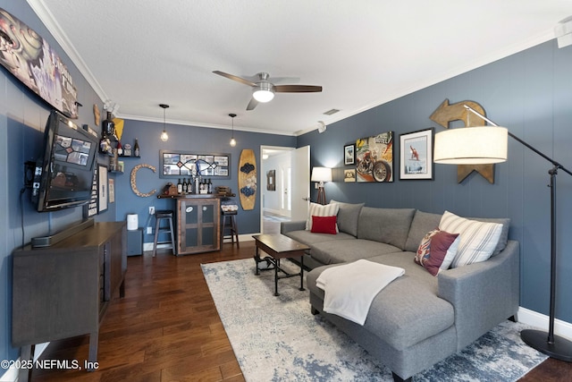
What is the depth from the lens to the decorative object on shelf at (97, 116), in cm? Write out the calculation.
Opposite edges: (95, 103), (98, 125)
True size across the line of sight: about 29.5 cm
Apparent size = sqrt((98 - 95)^2 + (125 - 103)^2) = 22 px
Focal length: about 240 px
Distance from the camera = focal length * true size / apparent size = 240 * 29.5 / 22 = 321.8 cm
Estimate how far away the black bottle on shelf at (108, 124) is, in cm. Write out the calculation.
Opposite edges: (108, 111), (108, 138)
True size across the line of sight: about 39.3 cm
Apparent size = 138 - 111 = 27 px
Distance from the camera = focal length * true size / apparent size = 240 * 39.3 / 27 = 349.3 cm
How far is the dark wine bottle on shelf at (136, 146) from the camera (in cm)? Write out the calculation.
Opposite edges: (136, 138), (136, 157)
True size across the line of sight: about 35.4 cm
Apparent size = 157 - 138 = 19 px
Distance from the camera = focal length * true size / apparent size = 240 * 35.4 / 19 = 447.2 cm
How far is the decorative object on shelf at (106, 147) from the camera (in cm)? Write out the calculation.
Opposite edges: (106, 137), (106, 154)
True size across the line of sight: about 24.0 cm
Apparent size = 154 - 137 = 17 px
Distance from the camera = focal length * true size / apparent size = 240 * 24.0 / 17 = 338.8 cm
